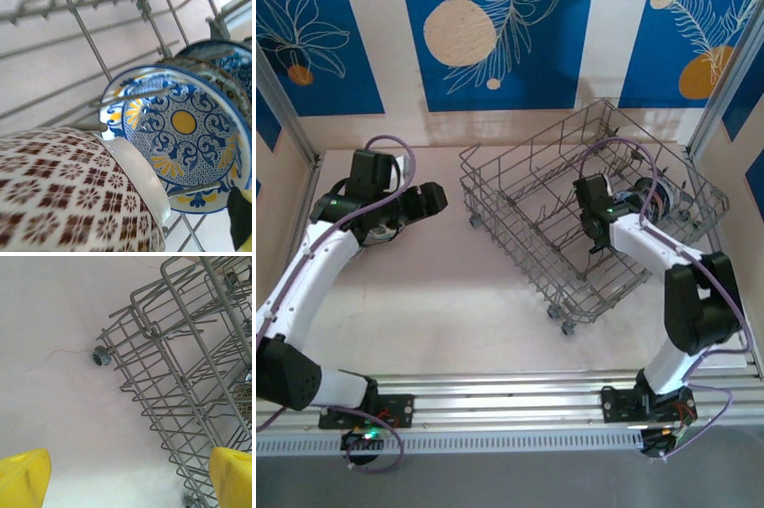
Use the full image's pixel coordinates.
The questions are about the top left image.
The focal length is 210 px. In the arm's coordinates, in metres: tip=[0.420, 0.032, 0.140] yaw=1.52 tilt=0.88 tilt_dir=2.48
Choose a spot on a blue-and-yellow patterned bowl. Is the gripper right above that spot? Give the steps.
Blue-and-yellow patterned bowl: pixel (181, 134)
Spot straight below the gripper: (65, 185)
Error right in the picture ≈ 0.082 m
Error up in the picture ≈ 0.047 m
Picture right, in the arm's axes = (cos(yaw), sin(yaw)) = (cos(1.52), sin(1.52)) = (0.051, 0.999)
Picture up, in the arm's axes = (-sin(yaw), cos(yaw)) = (-0.999, 0.051)
Move = error right × picture right + error up × picture up = 0.082 × (0.051, 0.999) + 0.047 × (-0.999, 0.051) = (-0.043, 0.084) m
Target = tip + move = (0.420, 0.032) + (-0.043, 0.084) = (0.377, 0.116) m
Distance to move = √((-0.043)² + 0.084²) = 0.094 m
Lined up (within 0.02 m)? 0.094 ≥ 0.02, so no
